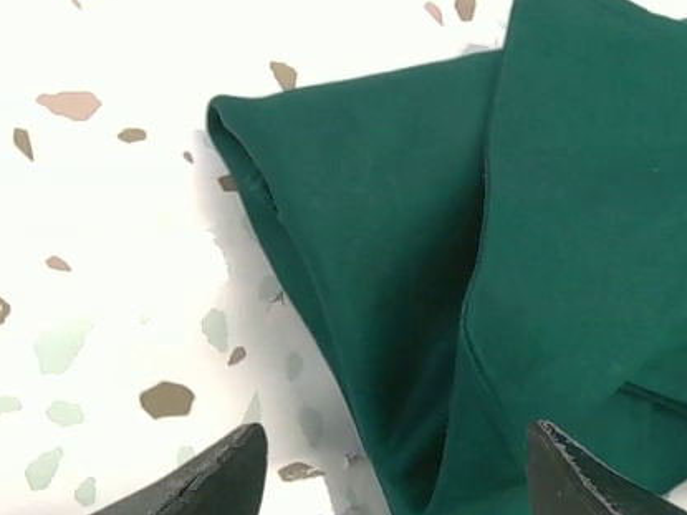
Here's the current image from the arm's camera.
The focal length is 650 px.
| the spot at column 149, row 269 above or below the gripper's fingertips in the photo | above |
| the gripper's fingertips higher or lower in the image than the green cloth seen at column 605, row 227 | lower |
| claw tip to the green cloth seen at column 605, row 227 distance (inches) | 4.6 |
